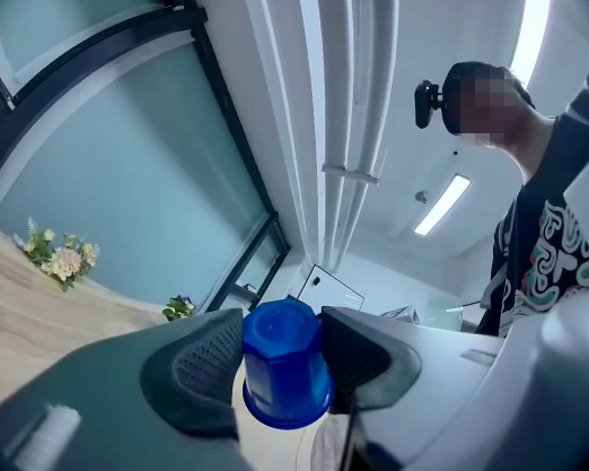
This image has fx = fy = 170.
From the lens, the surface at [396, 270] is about 123.6 in away.
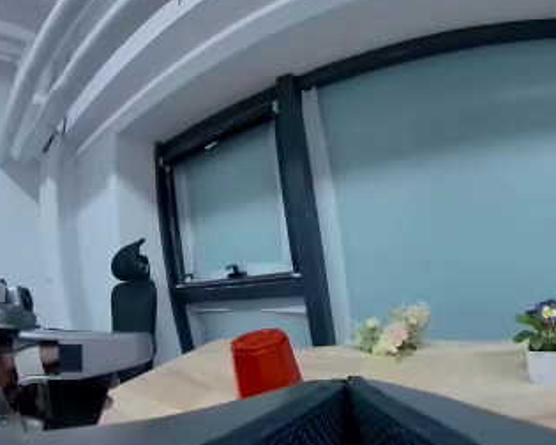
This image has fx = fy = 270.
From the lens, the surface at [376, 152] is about 39.3 in away.
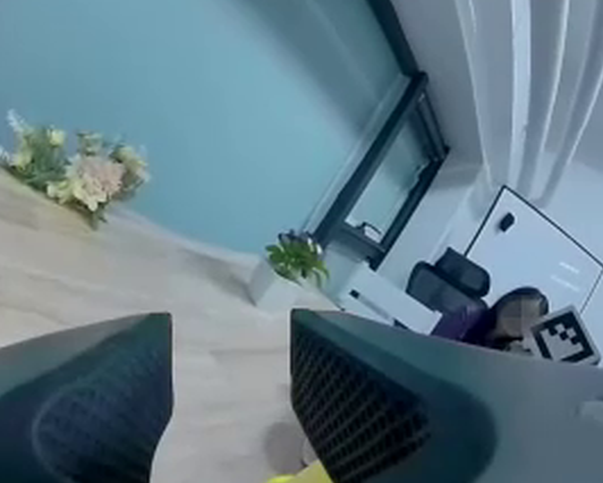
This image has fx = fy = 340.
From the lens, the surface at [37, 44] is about 20.2 in away.
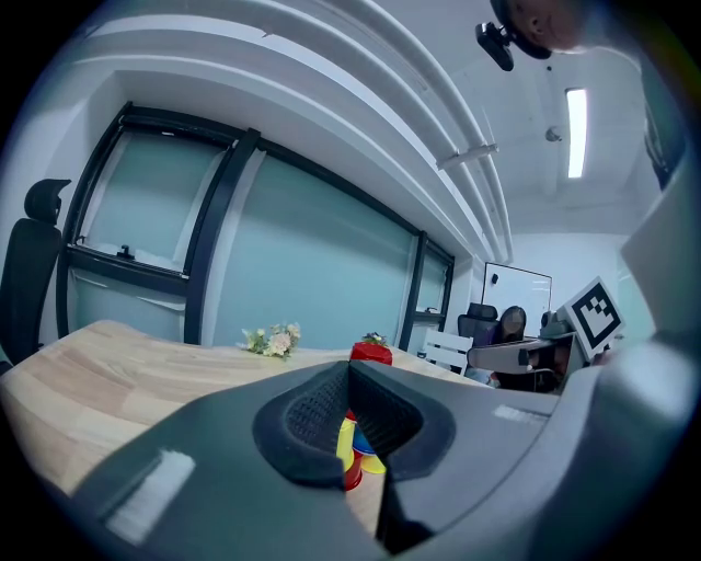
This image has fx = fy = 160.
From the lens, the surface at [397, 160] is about 39.2 in away.
